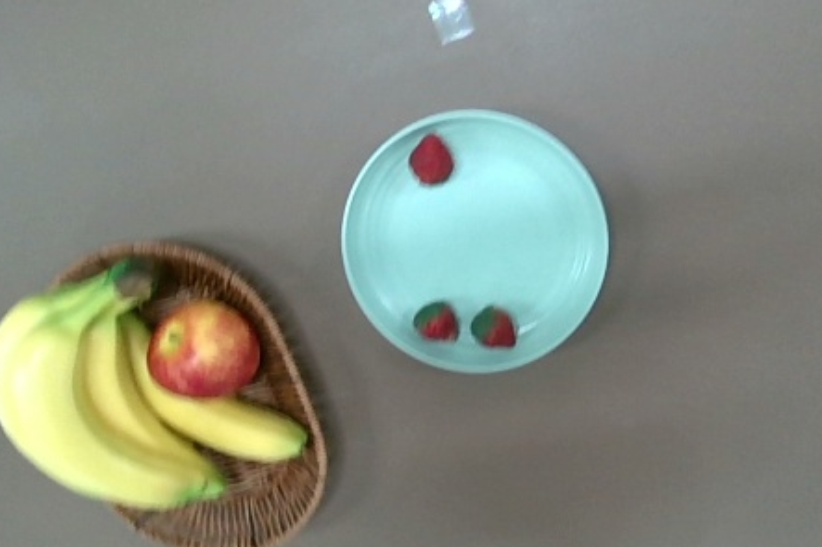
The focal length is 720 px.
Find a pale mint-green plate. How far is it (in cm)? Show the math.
Location: (511, 236)
Edges: (342, 241), (607, 241)
Apparent size = 607 - 342 = 265 px
Physical size: about 19.8 cm
Distance = focal length * physical size / apparent size = 720 * 19.8 / 265 = 53.8 cm
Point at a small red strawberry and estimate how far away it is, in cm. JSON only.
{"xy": [431, 162], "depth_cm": 51.5}
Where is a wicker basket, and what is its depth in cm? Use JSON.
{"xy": [271, 497], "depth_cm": 62.0}
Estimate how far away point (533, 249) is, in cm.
55.5
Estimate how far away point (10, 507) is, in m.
0.646
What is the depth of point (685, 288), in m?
0.566
